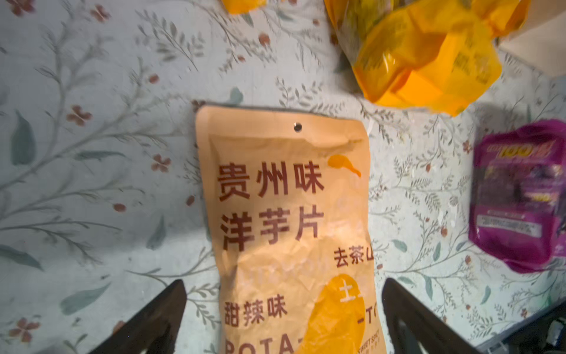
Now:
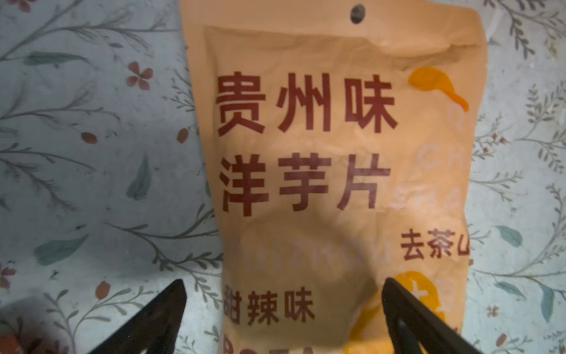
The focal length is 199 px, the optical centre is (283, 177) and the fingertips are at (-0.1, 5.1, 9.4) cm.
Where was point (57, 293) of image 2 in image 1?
[76, 338]
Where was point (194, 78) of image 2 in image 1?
[202, 165]
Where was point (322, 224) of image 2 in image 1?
[287, 250]
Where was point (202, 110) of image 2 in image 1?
[208, 185]
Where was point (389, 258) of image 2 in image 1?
[328, 267]
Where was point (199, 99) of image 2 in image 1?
[205, 178]
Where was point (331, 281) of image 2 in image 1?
[295, 287]
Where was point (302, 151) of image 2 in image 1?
[273, 207]
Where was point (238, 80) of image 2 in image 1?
[232, 167]
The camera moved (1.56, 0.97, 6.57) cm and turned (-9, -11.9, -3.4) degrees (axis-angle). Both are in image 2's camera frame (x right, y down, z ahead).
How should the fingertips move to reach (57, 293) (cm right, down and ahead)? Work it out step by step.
In image 1: (76, 338)
Lens distortion: small
Corrected for the turn = (76, 338) rotated by (9, 11.9, 3.4) degrees = (155, 264)
Parallax in x = 155 - 57 = 98 px
Pixels from centre = 155 - 283 = -128 px
Depth = (focal length × move right - pixels from centre × move ahead) / parallax = (199 × 1.56 - (-128) × 6.57) / 98 = (310.44 - (-840.96)) / 98 = 1151.4 / 98 = 11.7 cm
Right of the camera ≈ -13.4 cm
Down from the camera ≈ 6.4 cm
From the fingertips = (right, down, depth) - fingertips = (-13.4, 6.4, 11.7) - (-0.1, 5.1, 9.4) = (-13.3, 1.3, 2.3) cm
Between the fingers? no
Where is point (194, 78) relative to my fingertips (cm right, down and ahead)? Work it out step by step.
In image 1: (202, 165)
Lens distortion: small
Corrected for the turn = (202, 165) rotated by (9, 11.9, 3.4) degrees = (248, 131)
Parallax in x = 248 - 194 = 54 px
Pixels from centre = 248 - 283 = -35 px
Depth = (focal length × move right - pixels from centre × move ahead) / parallax = (199 × 1.56 - (-35) × 6.57) / 54 = (310.44 - (-229.95)) / 54 = 540.39 / 54 = 10.0 cm
Right of the camera ≈ -4.5 cm
Down from the camera ≈ -4.7 cm
From the fingertips = (right, down, depth) - fingertips = (-4.5, -4.7, 10.0) - (-0.1, 5.1, 9.4) = (-4.4, -9.8, 0.6) cm
Between the fingers? no
